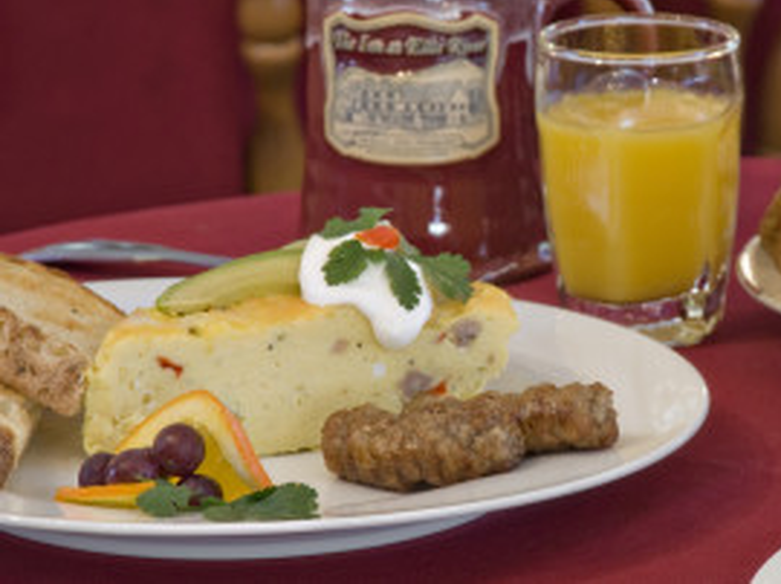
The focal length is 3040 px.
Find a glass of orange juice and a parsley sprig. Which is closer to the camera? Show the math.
Glass of orange juice: pixel (640, 166), depth: about 100.7 cm
Parsley sprig: pixel (235, 510), depth: about 80.7 cm
Compare the depths: 80.7 < 100.7
Answer: parsley sprig
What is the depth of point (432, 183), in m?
1.06
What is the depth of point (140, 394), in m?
0.89
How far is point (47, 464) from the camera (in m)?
0.88
